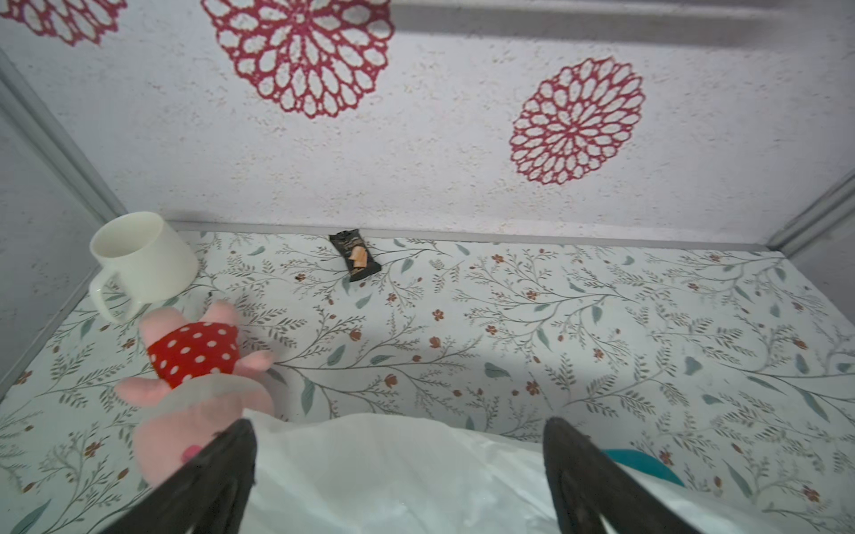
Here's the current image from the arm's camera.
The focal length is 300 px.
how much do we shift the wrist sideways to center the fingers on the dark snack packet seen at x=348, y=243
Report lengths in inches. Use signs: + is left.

3.5

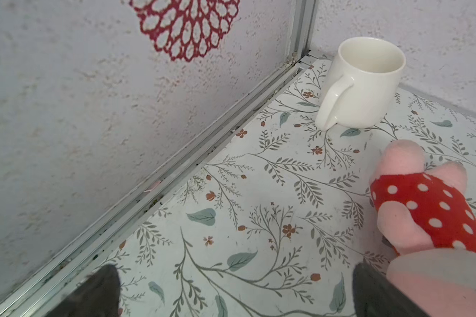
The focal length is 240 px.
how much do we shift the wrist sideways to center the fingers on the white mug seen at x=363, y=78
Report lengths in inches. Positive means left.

-5.6

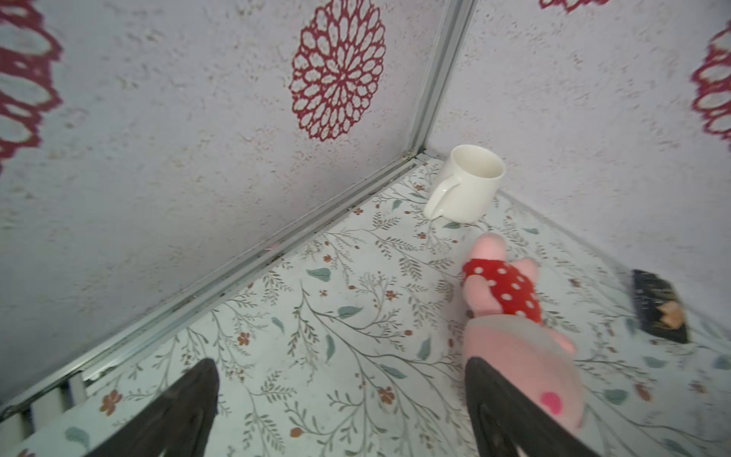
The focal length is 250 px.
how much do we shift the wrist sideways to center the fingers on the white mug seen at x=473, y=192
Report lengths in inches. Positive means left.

-7.1

